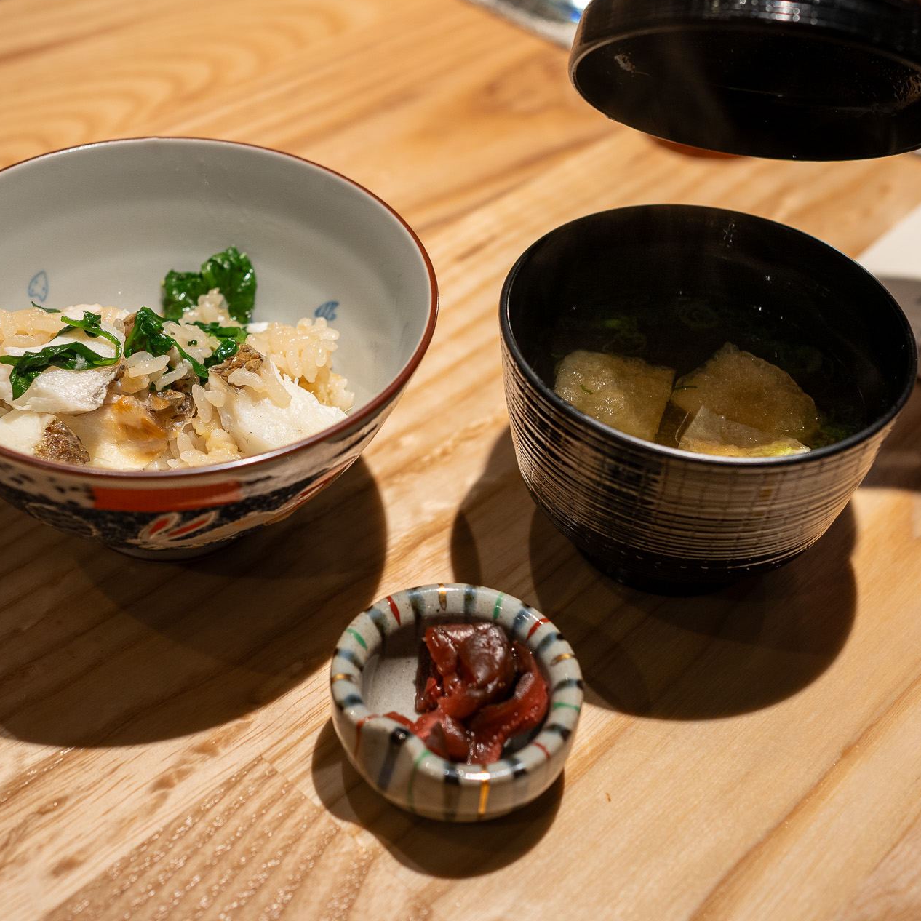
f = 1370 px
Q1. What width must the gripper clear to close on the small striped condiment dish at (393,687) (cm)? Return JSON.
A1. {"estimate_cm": 5.8}

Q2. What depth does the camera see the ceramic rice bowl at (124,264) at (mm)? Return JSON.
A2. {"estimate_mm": 420}

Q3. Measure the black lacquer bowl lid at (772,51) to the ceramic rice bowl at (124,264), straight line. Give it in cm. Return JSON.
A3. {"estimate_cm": 19.9}

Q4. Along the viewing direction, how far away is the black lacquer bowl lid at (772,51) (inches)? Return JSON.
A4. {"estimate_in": 14.0}

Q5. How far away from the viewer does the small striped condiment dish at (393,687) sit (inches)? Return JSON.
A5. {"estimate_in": 13.0}

